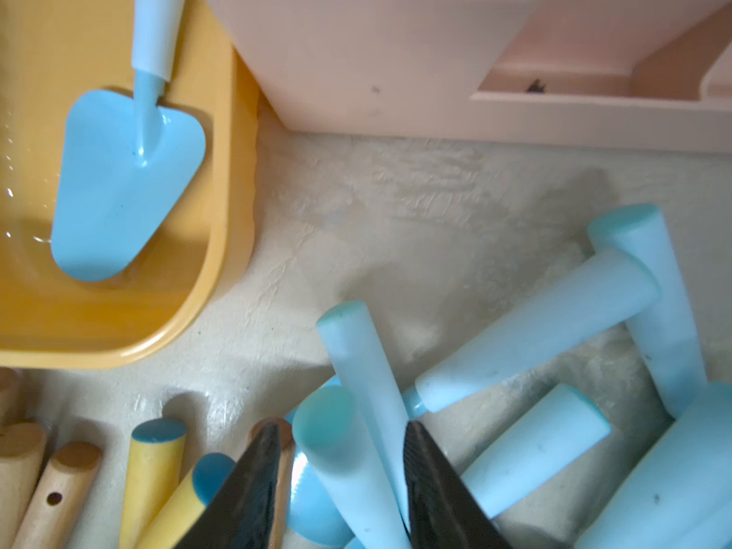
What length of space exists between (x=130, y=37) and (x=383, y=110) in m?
0.147

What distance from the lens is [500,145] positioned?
0.168m

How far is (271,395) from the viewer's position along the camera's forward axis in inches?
6.71

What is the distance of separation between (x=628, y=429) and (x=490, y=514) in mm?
89

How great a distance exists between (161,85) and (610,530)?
0.302 metres

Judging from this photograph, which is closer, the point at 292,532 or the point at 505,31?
the point at 505,31

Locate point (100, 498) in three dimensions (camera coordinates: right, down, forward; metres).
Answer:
(-0.157, 0.123, 0.170)

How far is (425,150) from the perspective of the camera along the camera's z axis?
16.7cm

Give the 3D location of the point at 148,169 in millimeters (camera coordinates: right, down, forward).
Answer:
(-112, -50, 149)

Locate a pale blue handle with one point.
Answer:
[335,456]

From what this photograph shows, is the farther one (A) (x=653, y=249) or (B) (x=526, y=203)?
(B) (x=526, y=203)

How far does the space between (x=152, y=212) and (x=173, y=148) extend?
3.3 cm

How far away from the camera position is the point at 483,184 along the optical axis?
6.63 inches

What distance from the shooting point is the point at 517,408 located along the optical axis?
176 millimetres

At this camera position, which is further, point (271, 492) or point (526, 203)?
point (526, 203)

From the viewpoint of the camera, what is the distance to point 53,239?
139 mm

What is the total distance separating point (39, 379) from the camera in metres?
0.166

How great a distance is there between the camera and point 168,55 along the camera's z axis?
0.486ft
